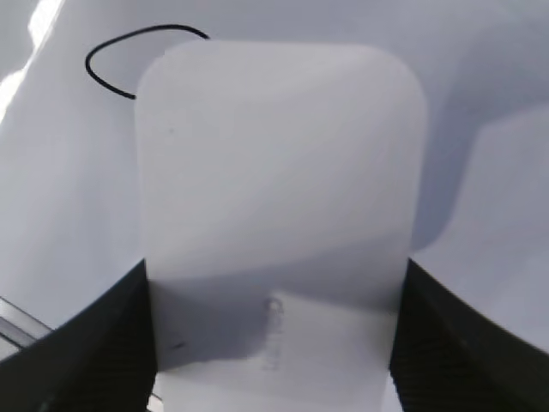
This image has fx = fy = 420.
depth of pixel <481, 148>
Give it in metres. The depth is 0.20 m.
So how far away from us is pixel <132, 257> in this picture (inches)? Looks like 9 in.
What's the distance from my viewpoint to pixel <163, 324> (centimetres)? 10 cm or so.
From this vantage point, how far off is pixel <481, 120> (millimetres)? About 194 mm from the camera.
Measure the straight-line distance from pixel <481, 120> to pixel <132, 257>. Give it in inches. Looks like 7 in.
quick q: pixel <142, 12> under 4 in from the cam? no
